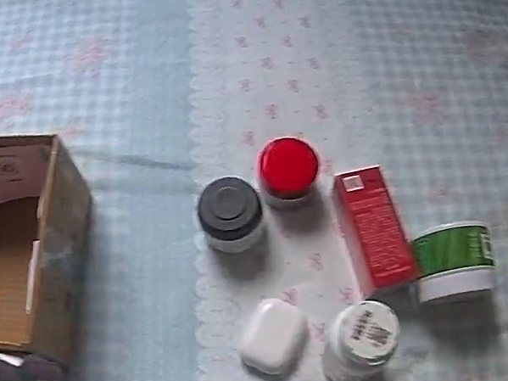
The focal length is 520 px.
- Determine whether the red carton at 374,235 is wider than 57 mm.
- no
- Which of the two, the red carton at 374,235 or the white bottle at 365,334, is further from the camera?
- the red carton
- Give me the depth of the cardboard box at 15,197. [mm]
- 444 mm
